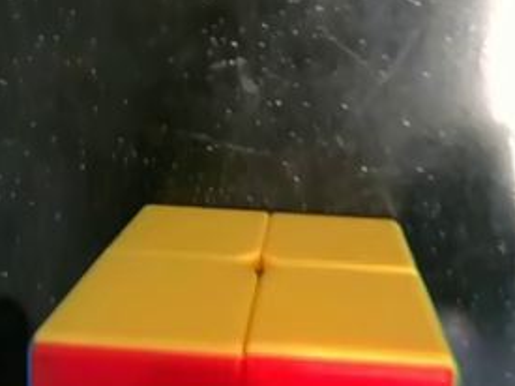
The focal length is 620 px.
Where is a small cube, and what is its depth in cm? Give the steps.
Pixel: (137, 347)
Endpoints: (32, 355), (242, 355)
Apparent span = 242 − 32 = 210 px
Real span ≈ 2.4 cm
Distance from the camera = focal length × real span / apparent span = 620 × 2.4 / 210 = 7.1 cm
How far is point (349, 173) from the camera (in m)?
0.12
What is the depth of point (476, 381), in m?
0.12
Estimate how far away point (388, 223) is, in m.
0.11
